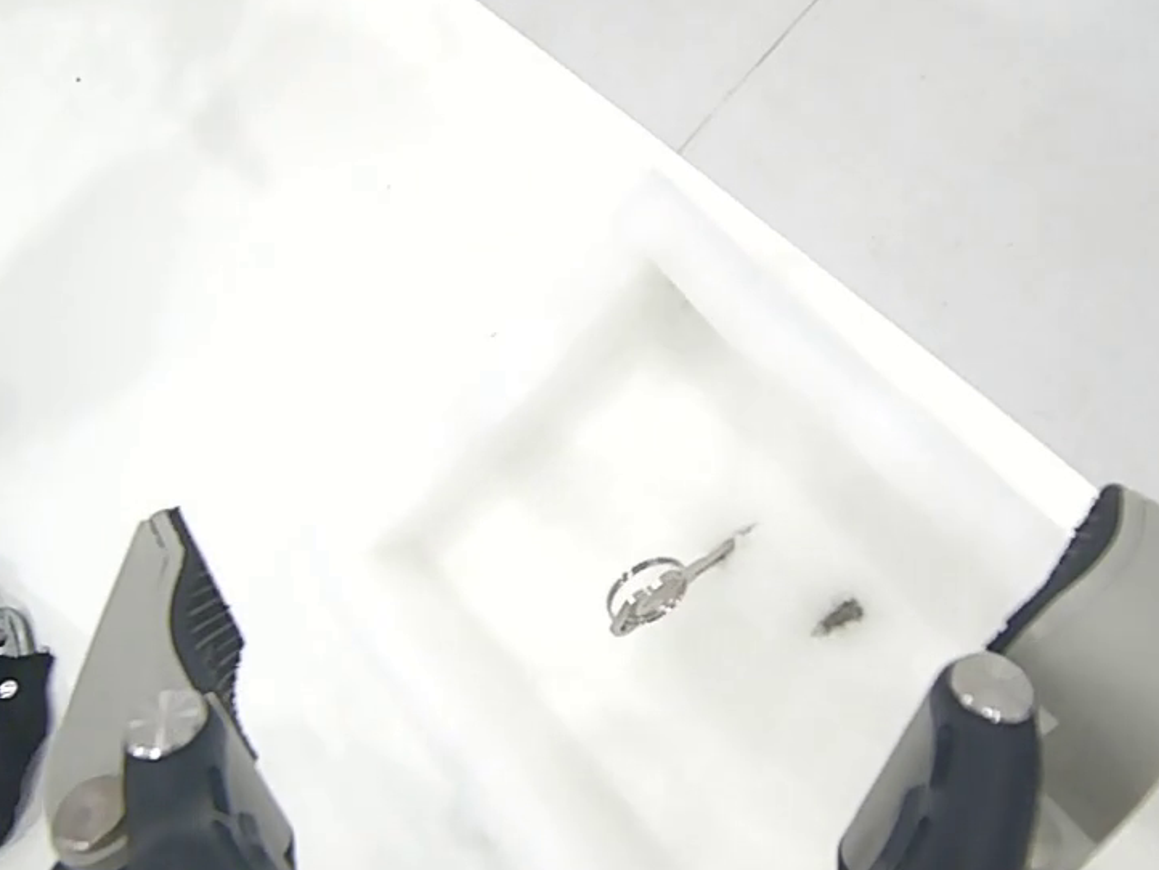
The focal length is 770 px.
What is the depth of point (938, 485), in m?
0.18
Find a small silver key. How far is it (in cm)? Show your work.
Location: (668, 586)
Opposite edges: (609, 617), (745, 527)
Size in the image = √((745 − 609)² + (617 − 527)²) = 163 px
Physical size ≈ 5.0 cm
Distance from the camera = focal length × physical size ÷ size in the image = 770 × 5.0 ÷ 163 = 23.6 cm
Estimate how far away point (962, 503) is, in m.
0.18
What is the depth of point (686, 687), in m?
0.23
